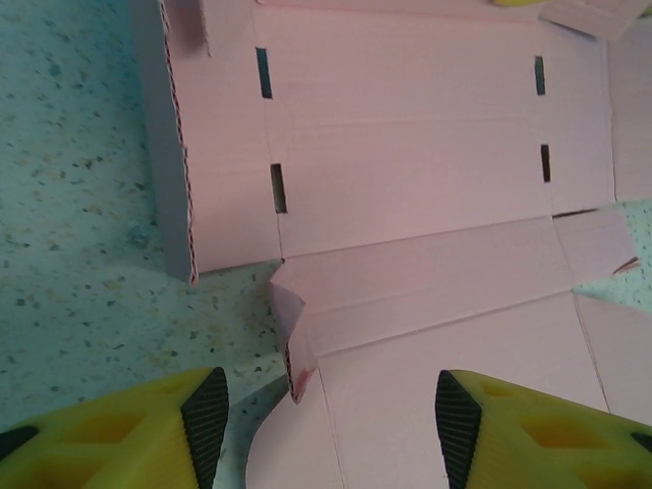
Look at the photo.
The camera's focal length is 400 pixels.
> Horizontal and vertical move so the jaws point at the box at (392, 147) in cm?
Move the gripper 2.6 centimeters right and 3.1 centimeters up.
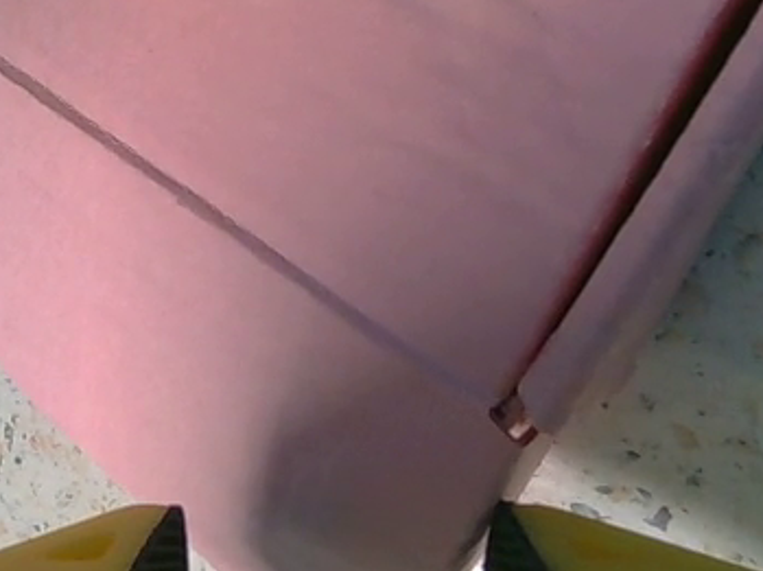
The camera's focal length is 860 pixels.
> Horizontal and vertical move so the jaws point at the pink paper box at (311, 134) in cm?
Move the gripper 0.3 centimeters left and 4.1 centimeters up.
